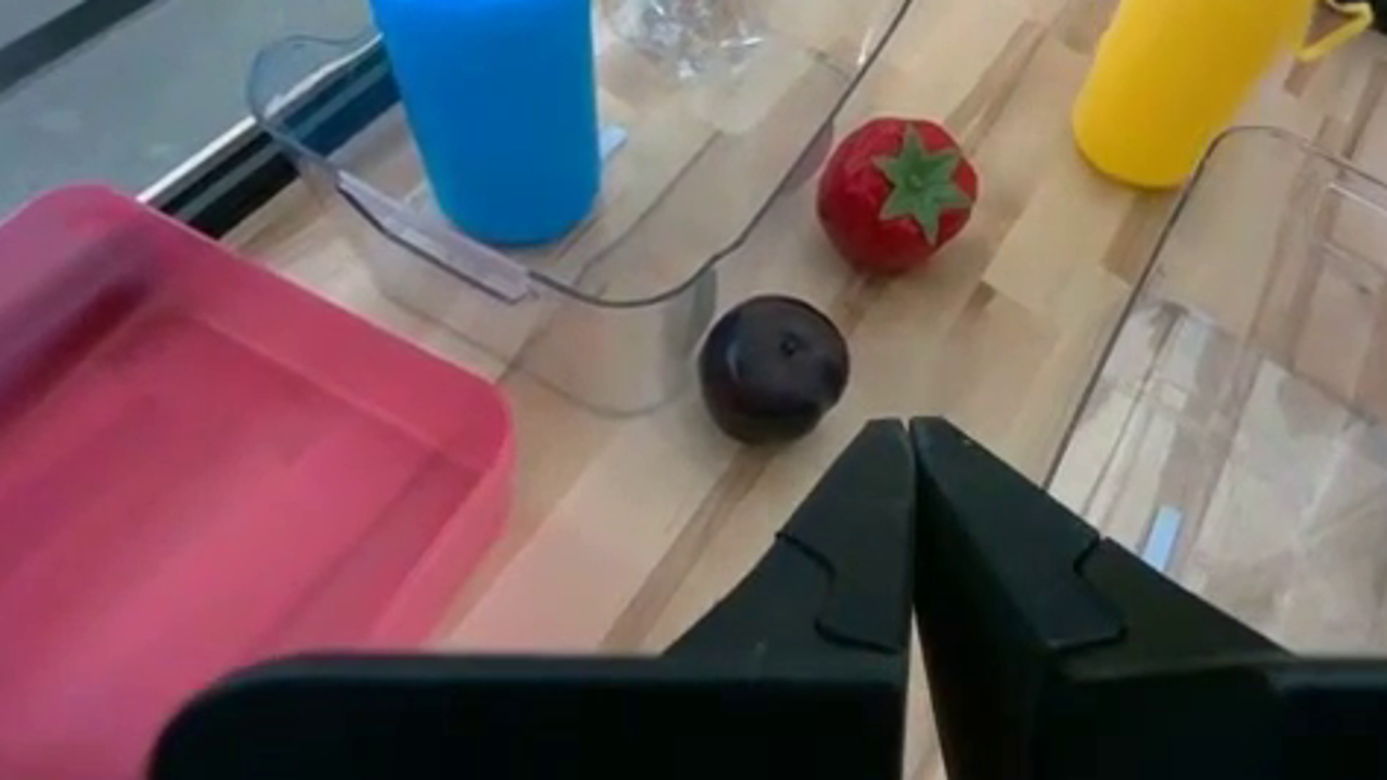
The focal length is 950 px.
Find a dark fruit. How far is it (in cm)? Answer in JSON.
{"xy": [772, 356], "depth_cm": 34.8}
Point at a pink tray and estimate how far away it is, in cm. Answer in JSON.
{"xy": [192, 473], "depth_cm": 34.0}
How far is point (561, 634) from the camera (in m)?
0.333
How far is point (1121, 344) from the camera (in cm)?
43.5
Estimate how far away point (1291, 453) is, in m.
0.418
